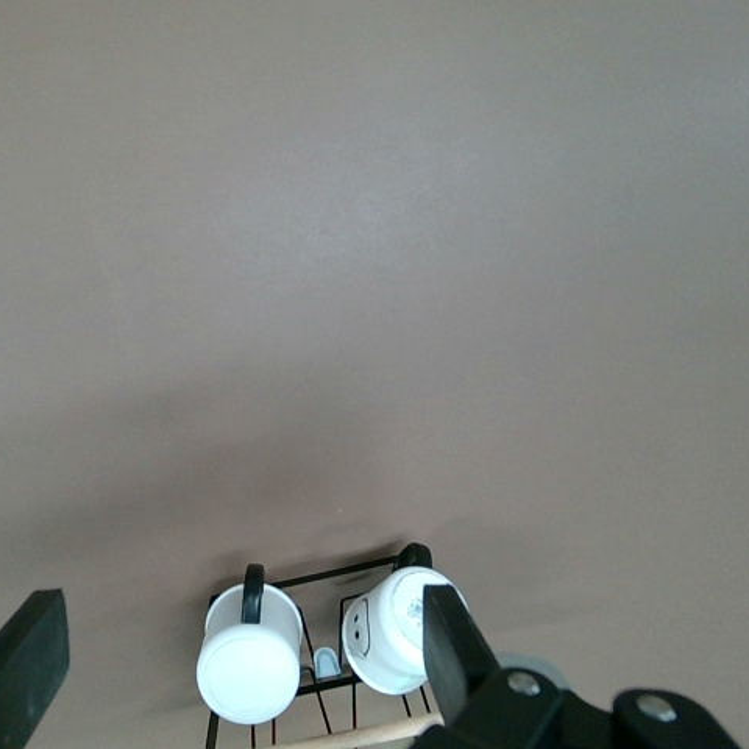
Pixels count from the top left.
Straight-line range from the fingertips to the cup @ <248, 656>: 38 centimeters.
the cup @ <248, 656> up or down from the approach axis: Down.
